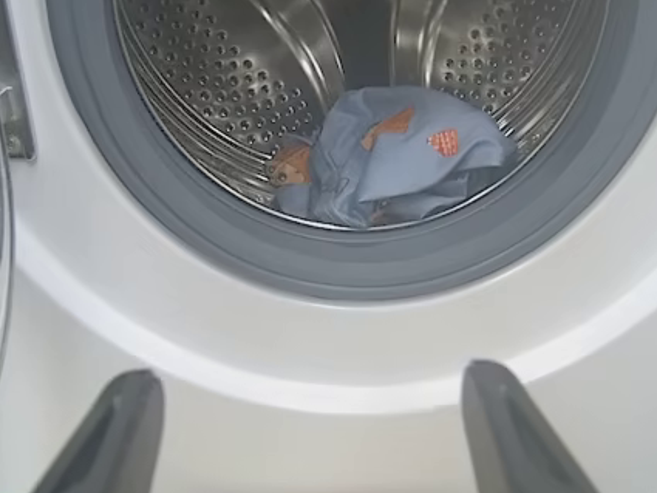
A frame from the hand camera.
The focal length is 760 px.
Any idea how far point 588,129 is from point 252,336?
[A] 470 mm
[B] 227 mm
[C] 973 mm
[B] 227 mm
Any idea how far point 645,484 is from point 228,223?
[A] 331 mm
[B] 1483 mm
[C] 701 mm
[A] 331 mm
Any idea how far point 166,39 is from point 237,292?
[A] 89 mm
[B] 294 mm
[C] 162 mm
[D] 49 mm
[B] 294 mm
